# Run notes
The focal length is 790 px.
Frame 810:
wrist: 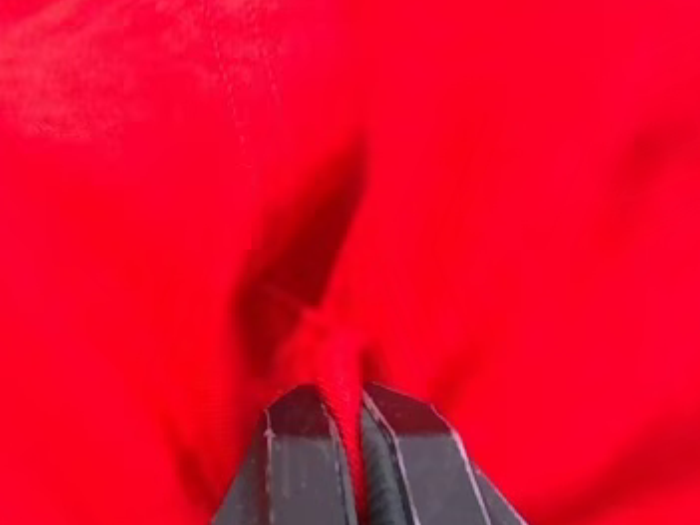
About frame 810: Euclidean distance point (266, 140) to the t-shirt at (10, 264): 3.9cm.
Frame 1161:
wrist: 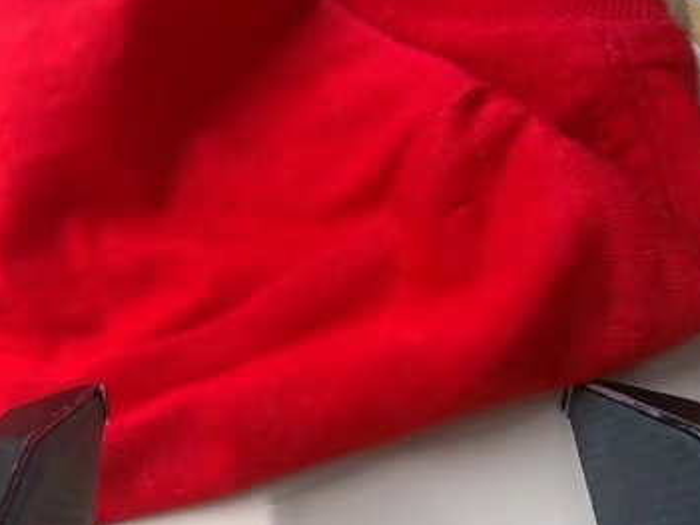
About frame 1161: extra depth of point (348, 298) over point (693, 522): 3.7cm.
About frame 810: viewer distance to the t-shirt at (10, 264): 10.4cm.
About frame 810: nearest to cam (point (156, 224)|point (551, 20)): Point (156, 224).
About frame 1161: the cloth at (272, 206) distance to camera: 12.8cm.
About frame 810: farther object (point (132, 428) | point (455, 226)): Point (455, 226).
